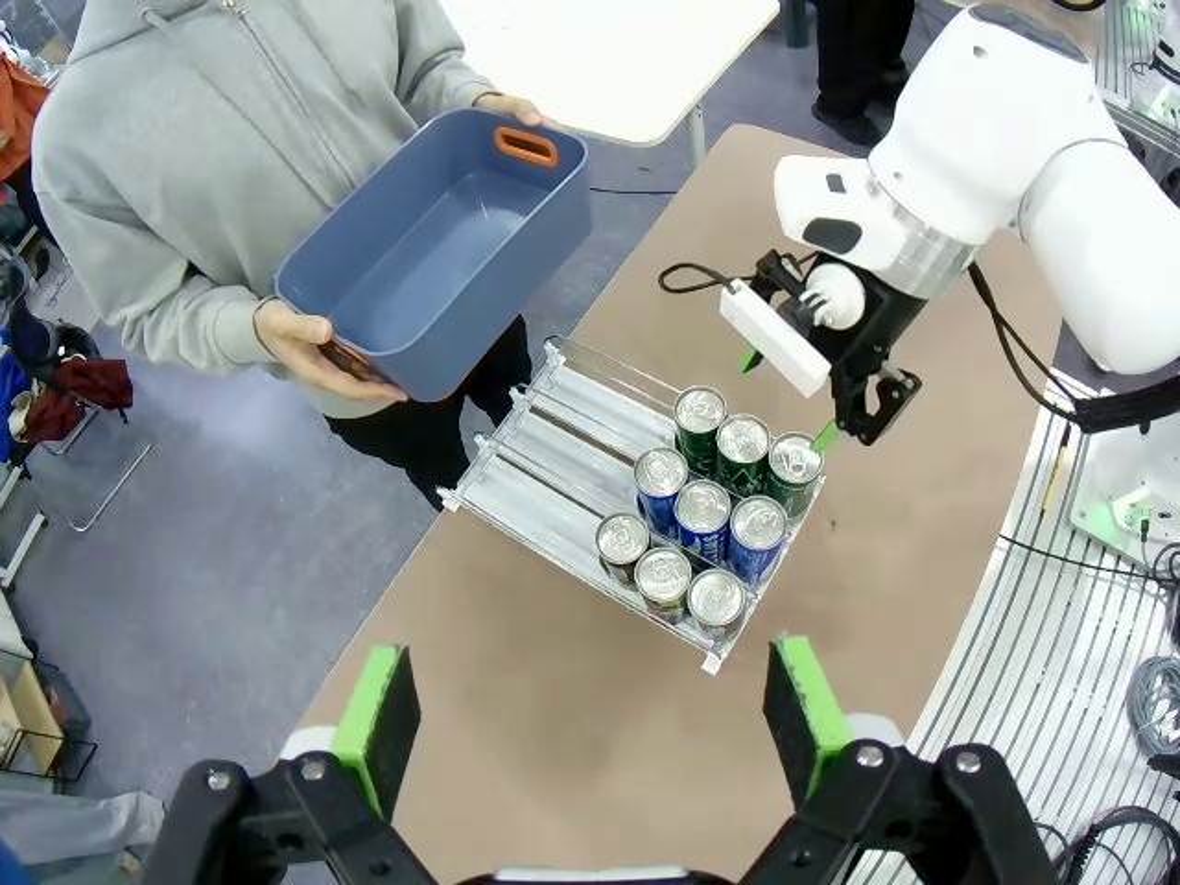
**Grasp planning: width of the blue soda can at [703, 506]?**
45 millimetres

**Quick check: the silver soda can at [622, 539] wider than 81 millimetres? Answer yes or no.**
No

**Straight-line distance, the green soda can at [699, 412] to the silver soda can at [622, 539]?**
142 millimetres

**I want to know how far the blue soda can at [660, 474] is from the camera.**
614 millimetres

